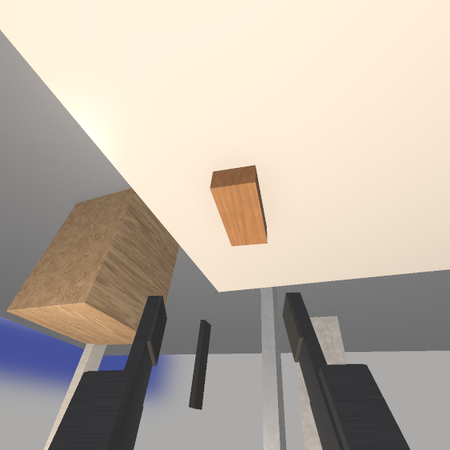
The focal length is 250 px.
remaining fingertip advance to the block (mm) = 151
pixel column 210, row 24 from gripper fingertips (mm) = 181
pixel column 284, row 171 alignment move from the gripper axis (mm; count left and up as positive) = [-63, +12]
